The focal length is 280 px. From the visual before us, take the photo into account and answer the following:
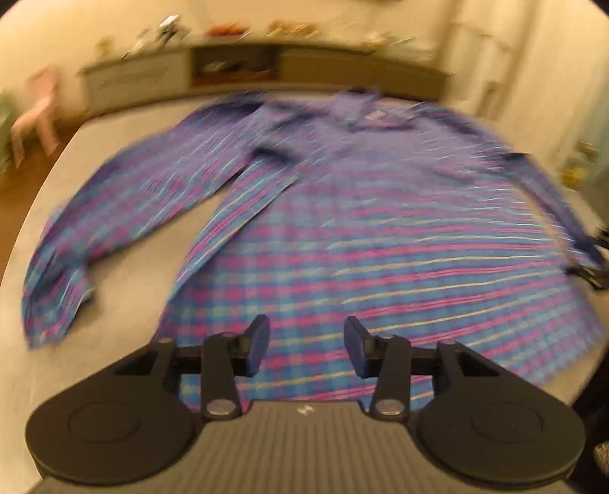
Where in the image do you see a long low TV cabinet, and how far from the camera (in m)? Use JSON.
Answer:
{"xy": [266, 72], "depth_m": 1.219}

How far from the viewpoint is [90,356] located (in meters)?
0.158

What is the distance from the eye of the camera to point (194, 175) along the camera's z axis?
28.3 centimetres

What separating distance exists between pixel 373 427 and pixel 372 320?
160mm

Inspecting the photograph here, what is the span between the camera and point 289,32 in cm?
118.7

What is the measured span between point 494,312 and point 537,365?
0.257 ft

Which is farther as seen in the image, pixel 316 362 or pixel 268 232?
pixel 268 232

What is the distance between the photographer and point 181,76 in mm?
1001

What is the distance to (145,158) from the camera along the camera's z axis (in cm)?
29.4

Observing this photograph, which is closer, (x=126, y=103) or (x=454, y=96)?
(x=126, y=103)

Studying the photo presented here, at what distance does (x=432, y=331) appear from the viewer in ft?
0.688

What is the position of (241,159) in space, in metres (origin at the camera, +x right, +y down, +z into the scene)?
(-0.079, -0.117, 0.315)

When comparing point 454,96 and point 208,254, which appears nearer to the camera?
point 208,254

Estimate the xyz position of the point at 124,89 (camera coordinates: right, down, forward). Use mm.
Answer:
(-850, -780, 927)

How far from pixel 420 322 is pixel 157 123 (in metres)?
0.444

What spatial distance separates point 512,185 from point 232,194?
49.0 centimetres

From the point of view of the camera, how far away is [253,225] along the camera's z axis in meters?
0.254

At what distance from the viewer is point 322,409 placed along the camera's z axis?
60mm
